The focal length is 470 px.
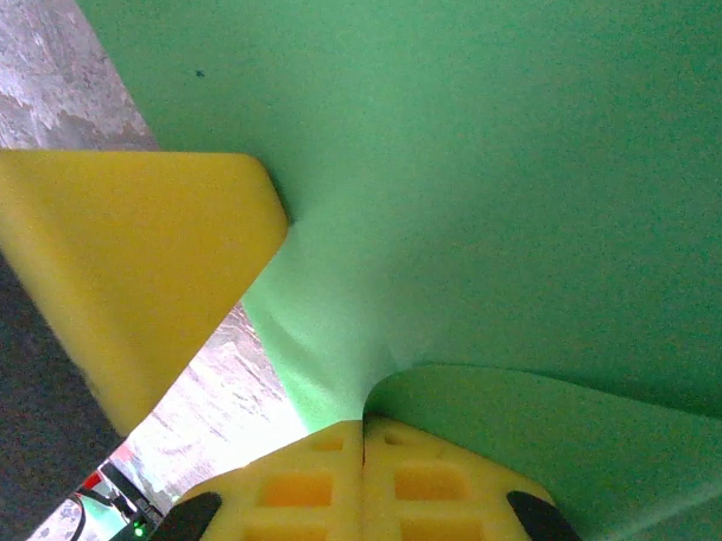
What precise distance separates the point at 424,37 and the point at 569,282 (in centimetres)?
3.1

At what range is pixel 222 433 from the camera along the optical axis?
0.16 meters

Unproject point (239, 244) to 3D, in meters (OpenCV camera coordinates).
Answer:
(-0.018, -0.004, 0.068)

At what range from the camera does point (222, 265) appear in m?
0.07

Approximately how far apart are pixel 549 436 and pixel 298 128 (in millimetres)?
56

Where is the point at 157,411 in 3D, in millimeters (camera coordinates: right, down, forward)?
(-94, 65, 212)

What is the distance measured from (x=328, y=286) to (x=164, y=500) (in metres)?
0.33

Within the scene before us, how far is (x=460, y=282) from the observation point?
62 millimetres

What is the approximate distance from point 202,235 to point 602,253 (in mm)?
49

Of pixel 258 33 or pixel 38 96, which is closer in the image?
pixel 258 33

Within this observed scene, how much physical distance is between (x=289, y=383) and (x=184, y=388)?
7.6cm

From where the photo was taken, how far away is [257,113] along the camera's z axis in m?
0.07

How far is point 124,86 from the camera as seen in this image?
94mm

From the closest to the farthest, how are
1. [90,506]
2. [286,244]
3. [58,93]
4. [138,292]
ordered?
[138,292]
[286,244]
[58,93]
[90,506]

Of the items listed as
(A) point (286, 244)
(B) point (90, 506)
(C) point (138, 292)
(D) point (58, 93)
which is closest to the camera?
(C) point (138, 292)

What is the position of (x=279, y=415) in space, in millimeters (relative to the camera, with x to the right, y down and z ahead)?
(-22, 38, 123)

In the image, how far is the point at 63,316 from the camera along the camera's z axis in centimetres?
5.0

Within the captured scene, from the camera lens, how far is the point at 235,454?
0.17 metres

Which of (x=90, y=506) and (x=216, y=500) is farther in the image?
(x=90, y=506)

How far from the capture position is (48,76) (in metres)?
0.12

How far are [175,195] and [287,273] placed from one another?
0.03 metres

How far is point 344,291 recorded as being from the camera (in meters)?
0.08
